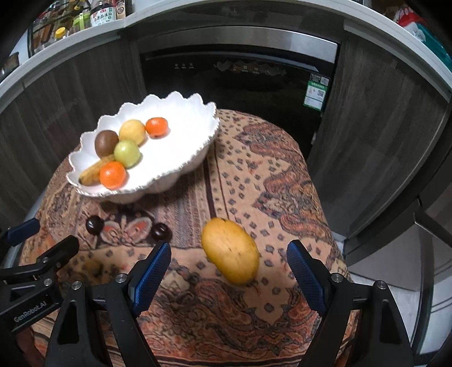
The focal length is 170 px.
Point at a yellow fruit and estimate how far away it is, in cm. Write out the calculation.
Location: (229, 247)
Endpoints: (214, 264), (248, 234)
Apparent span = sqrt((248 - 214)**2 + (264 - 234)**2) = 45 px
Real span ~ 4.6 cm
Depth = focal length * real span / apparent span = 170 * 4.6 / 45 = 17.4 cm
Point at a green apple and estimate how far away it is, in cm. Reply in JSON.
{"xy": [127, 153], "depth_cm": 25.1}
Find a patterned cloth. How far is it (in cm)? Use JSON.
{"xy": [253, 180], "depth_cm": 26.2}
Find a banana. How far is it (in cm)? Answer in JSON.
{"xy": [88, 177], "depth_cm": 21.4}
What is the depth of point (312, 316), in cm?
14.0
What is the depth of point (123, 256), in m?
0.186
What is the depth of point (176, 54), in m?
0.369
